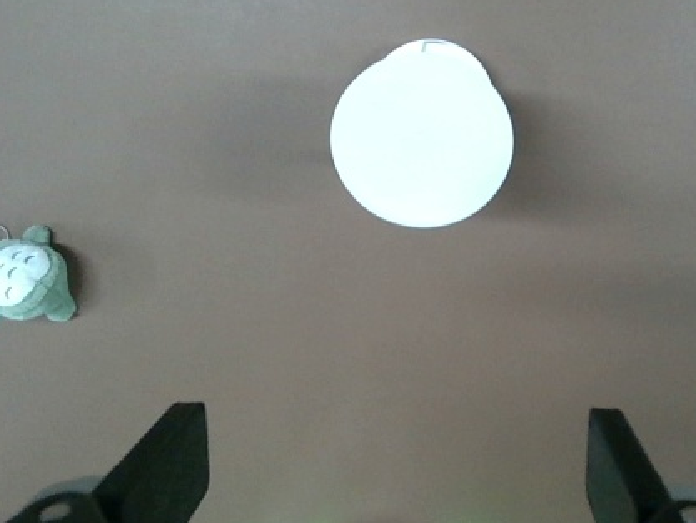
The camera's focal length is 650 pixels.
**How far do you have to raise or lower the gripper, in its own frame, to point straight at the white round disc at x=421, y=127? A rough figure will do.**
up: 9 cm

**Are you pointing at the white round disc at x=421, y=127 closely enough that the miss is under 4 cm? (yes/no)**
no

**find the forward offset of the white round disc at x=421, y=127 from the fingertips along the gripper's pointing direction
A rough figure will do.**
approximately 25 cm

